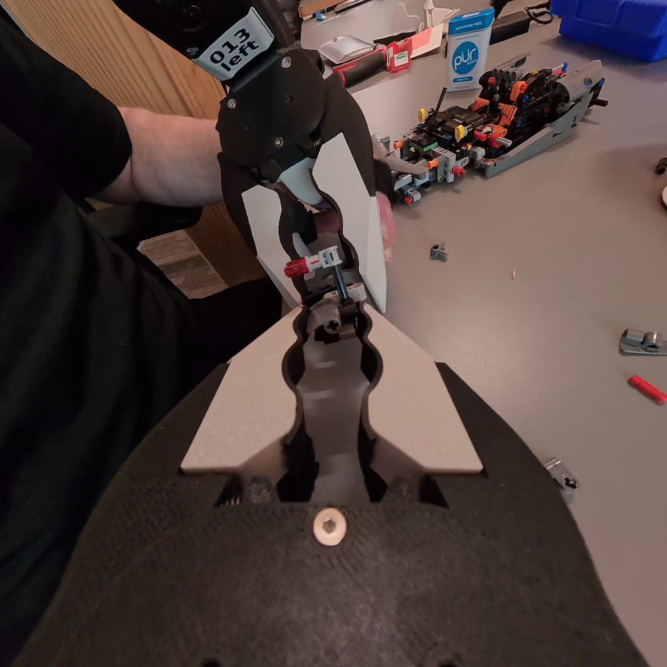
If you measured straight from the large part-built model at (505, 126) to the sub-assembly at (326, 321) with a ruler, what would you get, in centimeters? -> About 32.2 centimeters apart.
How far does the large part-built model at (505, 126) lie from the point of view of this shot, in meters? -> 0.288 meters from the camera.
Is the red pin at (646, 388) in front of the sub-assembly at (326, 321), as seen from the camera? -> No.
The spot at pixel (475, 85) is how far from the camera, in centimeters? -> About 39.4 centimeters.
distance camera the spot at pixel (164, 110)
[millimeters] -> The depth is 445 millimeters.
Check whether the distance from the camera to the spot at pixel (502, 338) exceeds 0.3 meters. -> No.
